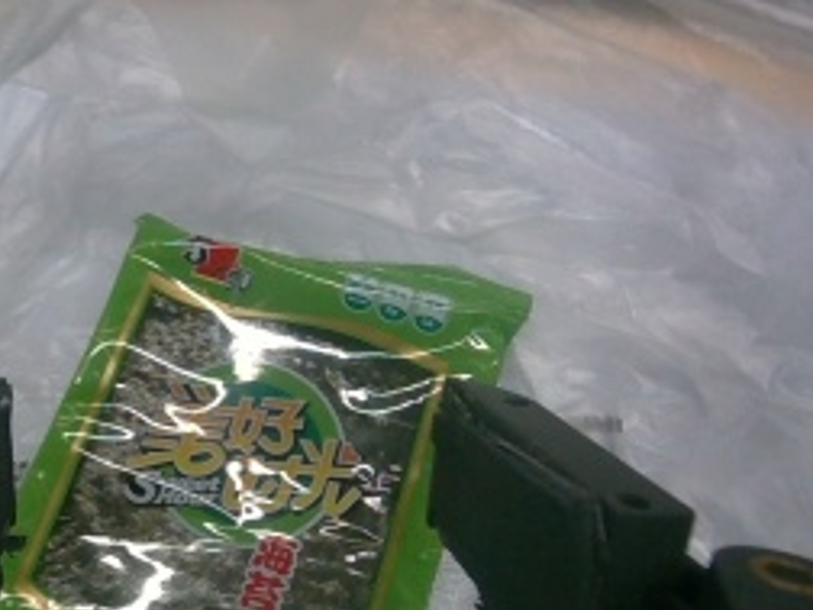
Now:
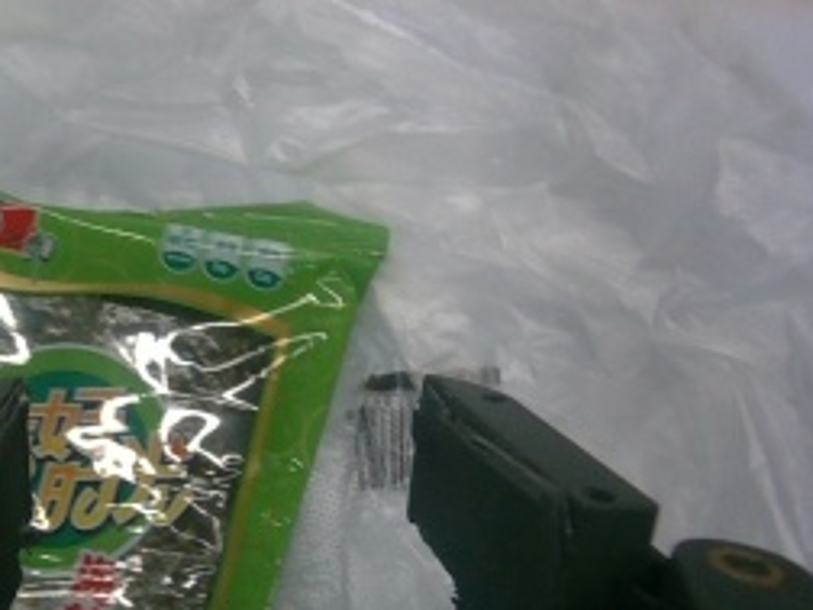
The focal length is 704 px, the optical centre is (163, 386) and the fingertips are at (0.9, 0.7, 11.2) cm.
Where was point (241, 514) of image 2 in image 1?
[401, 513]
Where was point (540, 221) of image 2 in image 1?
[665, 299]
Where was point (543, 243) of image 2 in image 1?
[668, 317]
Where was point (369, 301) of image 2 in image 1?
[510, 353]
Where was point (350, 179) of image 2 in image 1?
[497, 251]
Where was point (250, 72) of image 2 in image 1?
[422, 157]
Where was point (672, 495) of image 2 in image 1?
[777, 535]
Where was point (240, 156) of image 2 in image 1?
[411, 223]
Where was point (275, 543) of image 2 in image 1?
[430, 540]
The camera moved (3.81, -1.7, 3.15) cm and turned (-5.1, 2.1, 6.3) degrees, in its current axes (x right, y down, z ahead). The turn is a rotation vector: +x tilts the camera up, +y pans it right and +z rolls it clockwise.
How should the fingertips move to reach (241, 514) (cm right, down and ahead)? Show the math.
Match in image 1: (401, 513)
Lens distortion: small
Without the rotation = (401, 513) rotated by (5.1, -2.1, -6.3) degrees = (379, 423)
Disparity in x = 379 - 241 = 138 px
Pixels from centre = 379 - 163 = 216 px
Depth = (focal length · move right - pixels from centre · move ahead) / disparity = (704 · 3.81 - 216 · 3.15) / 138 = (2682.24 - 680.4) / 138 = 2001.84 / 138 = 14.5 cm
Right of the camera = (x - centre x) · depth / focal length = (241 - 163) · 14.5 / 704 = 1.6 cm
Down from the camera = (y - centre y) · depth / focal length = (514 - 386) · 14.5 / 704 = 2.6 cm
From the fingertips = (right, down, depth) - fingertips = (1.6, 2.6, 14.5) - (0.9, 0.7, 11.2) = (0.7, 1.9, 3.3) cm
Would the fingertips close on that exact spot? no
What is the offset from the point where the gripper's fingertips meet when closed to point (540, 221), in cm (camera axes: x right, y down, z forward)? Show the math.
Match in image 1: (665, 299)
Lens distortion: small
Without the rotation = (665, 299) rotated by (5.1, -2.1, -6.3) degrees = (620, 184)
Disparity in x = 620 - 540 = 80 px
Pixels from centre = 620 - 163 = 457 px
Depth = (focal length · move right - pixels from centre · move ahead) / disparity = (704 · 3.81 - 457 · 3.15) / 80 = (2682.24 - 1439.55) / 80 = 1242.69 / 80 = 15.5 cm
Right of the camera = (x - centre x) · depth / focal length = (540 - 163) · 15.5 / 704 = 8.3 cm
Down from the camera = (y - centre y) · depth / focal length = (221 - 386) · 15.5 / 704 = -3.6 cm
From the fingertips = (right, down, depth) - fingertips = (8.3, -3.6, 15.5) - (0.9, 0.7, 11.2) = (7.4, -4.3, 4.3) cm
Would the fingertips close on that exact spot? no
